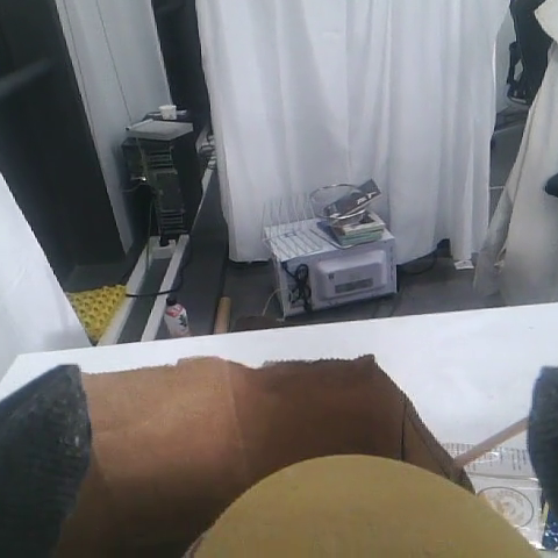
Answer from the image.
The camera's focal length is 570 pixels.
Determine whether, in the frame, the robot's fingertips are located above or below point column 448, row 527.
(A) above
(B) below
A
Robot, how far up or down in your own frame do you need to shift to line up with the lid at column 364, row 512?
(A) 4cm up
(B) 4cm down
B
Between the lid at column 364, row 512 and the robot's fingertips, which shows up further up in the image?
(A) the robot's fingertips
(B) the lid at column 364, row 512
A
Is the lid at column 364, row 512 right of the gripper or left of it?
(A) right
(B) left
A
